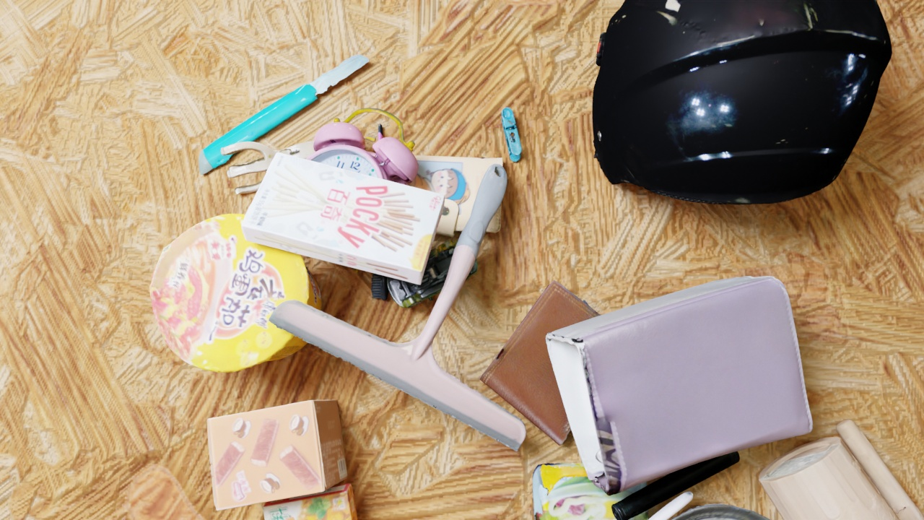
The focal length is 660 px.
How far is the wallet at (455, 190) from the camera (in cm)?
67.7
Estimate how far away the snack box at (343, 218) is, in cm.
57.4
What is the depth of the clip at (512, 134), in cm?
68.8
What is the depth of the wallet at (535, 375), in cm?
63.4
